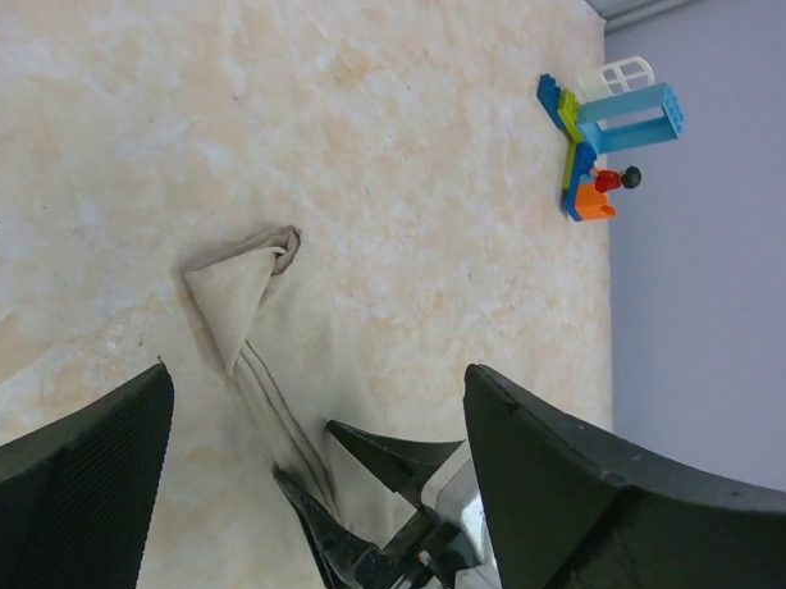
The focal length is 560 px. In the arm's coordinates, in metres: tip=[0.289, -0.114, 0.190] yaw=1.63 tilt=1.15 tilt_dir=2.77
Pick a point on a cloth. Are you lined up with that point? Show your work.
Cloth: at (263, 293)
Where the gripper would land if it went straight down: (79, 371)
Gap right in the picture ≈ 0.103 m
Gap up in the picture ≈ 0.047 m
Picture right, in the arm's axes = (cos(yaw), sin(yaw)) = (cos(1.63), sin(1.63)) = (-0.059, 0.998)
Picture up, in the arm's axes = (-sin(yaw), cos(yaw)) = (-0.998, -0.059)
Move = gap right * picture right + gap up * picture up = 0.103 * (-0.059, 0.998) + 0.047 * (-0.998, -0.059) = (-0.053, 0.100) m
New position = tip + move = (0.289, -0.114) + (-0.053, 0.100) = (0.236, -0.014) m
Length of the move = sqrt((-0.053)^2 + 0.100^2) = 0.113 m
Lined up (within 0.02 m)? 0.113 >= 0.02, so no
